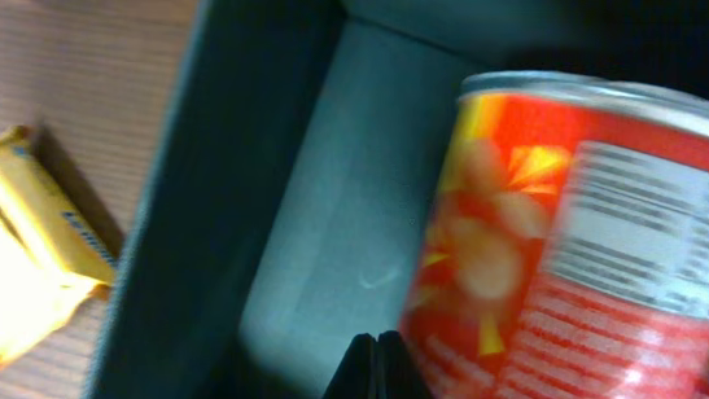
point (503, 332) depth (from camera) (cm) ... 7.6
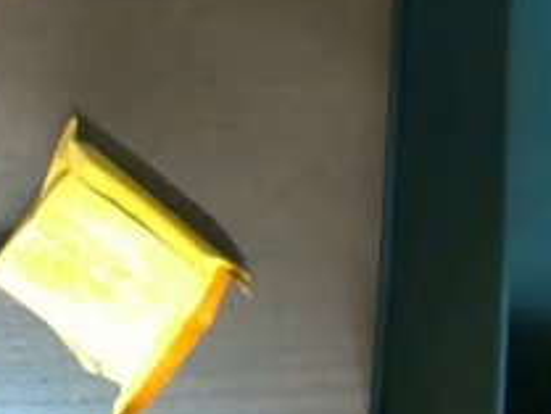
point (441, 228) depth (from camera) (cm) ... 24.4
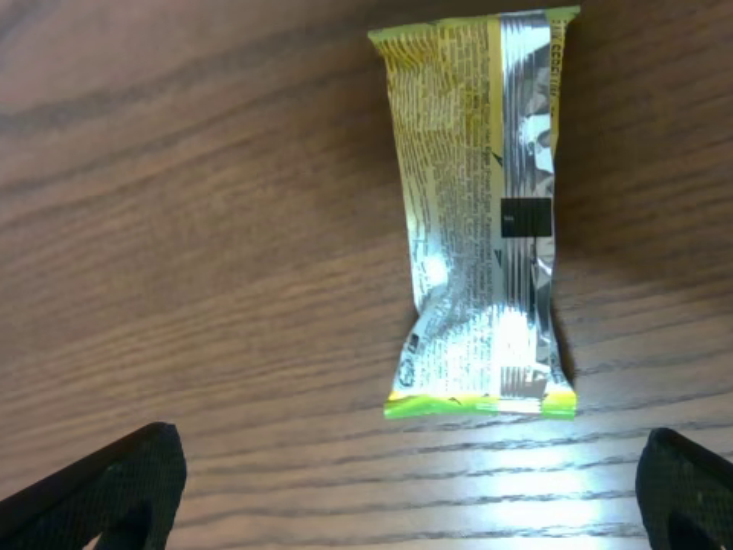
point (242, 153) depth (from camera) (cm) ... 18.2
